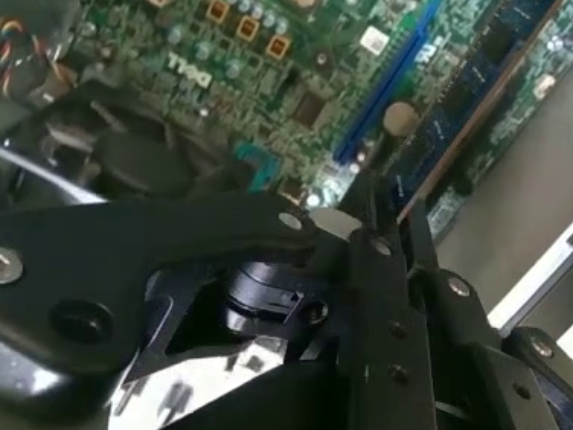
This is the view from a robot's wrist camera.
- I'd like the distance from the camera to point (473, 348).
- 0.095 metres
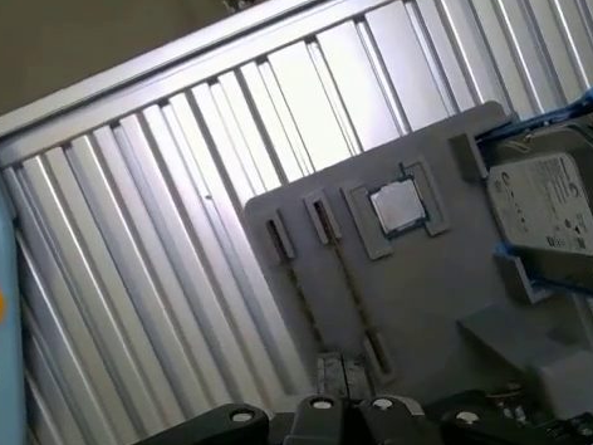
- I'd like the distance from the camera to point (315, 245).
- 0.367 metres
